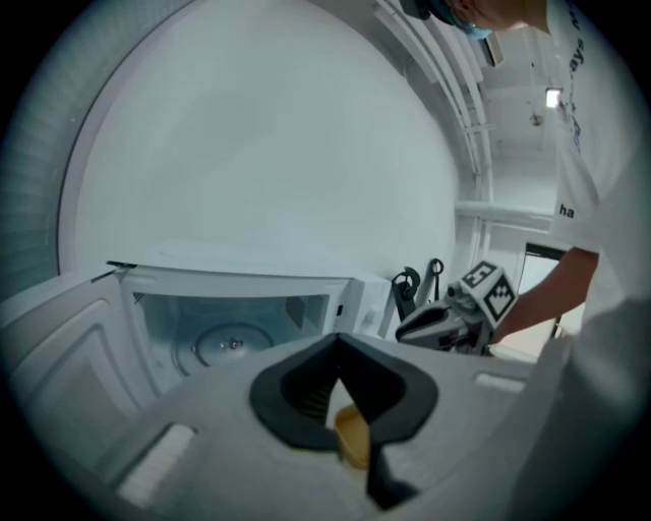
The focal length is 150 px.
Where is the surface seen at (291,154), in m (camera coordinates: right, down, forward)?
(-0.142, -0.407, 0.516)

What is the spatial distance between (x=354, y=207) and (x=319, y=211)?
0.21 metres

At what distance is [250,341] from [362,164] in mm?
899

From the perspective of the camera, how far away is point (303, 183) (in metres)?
0.57

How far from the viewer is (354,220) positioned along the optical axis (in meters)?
0.77

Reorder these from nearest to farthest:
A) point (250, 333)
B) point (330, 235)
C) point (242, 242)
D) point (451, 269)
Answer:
1. point (250, 333)
2. point (242, 242)
3. point (330, 235)
4. point (451, 269)

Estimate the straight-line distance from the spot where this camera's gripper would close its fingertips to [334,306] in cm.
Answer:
21.2

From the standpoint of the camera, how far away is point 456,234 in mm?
2221

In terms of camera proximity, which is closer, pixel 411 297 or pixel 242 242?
pixel 242 242

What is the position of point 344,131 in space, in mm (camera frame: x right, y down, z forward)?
(79, -627, 623)

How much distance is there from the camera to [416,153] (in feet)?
3.39

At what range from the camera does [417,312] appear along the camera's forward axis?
240 mm

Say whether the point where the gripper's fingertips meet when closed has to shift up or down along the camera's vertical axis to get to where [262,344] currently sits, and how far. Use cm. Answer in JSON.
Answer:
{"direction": "down", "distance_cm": 17.1}

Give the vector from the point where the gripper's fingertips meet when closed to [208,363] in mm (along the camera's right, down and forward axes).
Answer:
(-268, 173, 133)

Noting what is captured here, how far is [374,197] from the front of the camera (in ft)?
2.71

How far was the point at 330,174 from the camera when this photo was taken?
633 mm

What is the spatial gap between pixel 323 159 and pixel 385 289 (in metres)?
0.59

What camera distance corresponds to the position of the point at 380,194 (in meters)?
0.85

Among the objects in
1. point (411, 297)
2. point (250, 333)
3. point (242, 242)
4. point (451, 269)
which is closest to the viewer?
point (250, 333)

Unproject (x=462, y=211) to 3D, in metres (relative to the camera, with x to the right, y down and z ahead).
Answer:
(2.147, -0.775, 1.936)

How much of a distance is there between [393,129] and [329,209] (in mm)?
817

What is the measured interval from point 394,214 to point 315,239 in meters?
0.62

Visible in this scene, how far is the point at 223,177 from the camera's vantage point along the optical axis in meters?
0.41

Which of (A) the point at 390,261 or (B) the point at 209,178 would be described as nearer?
(B) the point at 209,178

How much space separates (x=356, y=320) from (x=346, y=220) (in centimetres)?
53.6

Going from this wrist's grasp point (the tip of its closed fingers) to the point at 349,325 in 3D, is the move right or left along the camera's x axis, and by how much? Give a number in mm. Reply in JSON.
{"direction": "right", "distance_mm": 38}
